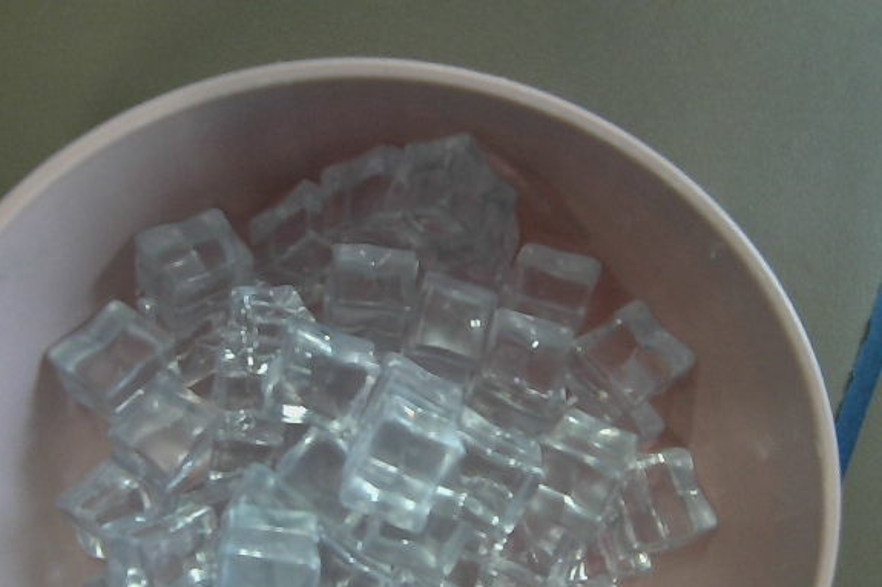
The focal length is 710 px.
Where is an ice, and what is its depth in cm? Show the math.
Position in the image: (112, 356)
Edges: (68, 393), (147, 320)
Size in the image = √((147 - 68)² + (393 - 320)²) = 108 px
Real size ≈ 2.8 cm
Depth = focal length × real size / size in the image = 710 × 2.8 / 108 = 18.4 cm
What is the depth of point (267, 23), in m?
0.217
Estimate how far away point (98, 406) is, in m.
0.184
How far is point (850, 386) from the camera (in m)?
0.247
